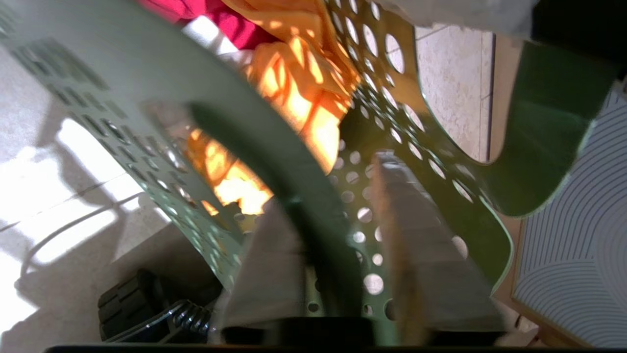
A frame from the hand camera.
what depth is the surface at <14, 318> at
Give it in cm. A rough figure will do. Write numbers in words.
forty centimetres
How far into the scene is the surface at <46, 293>, counting from the camera? Give it in cm. A rough figure will do. Write numbers in words.
forty-one centimetres
The surface at <58, 325> — depth? Give it in cm. A rough figure will do. Write numbers in words.
forty-three centimetres
Please compute the straight-line distance between the surface at <46, 321> and the surface at <46, 293>. Give it in cm. A rough figure will do. Write numbers in words.
four centimetres
The surface at <25, 303> — depth? Give it in cm. A rough figure will do. Write numbers in words.
forty centimetres
Tell me how far it is between the surface at <58, 325> and the surface at <25, 303>. Give it in cm. A rough figure will do. Write numbers in words.
five centimetres
Under 20 centimetres from the camera, the surface at <46, 321>? Reply YES or NO.
NO
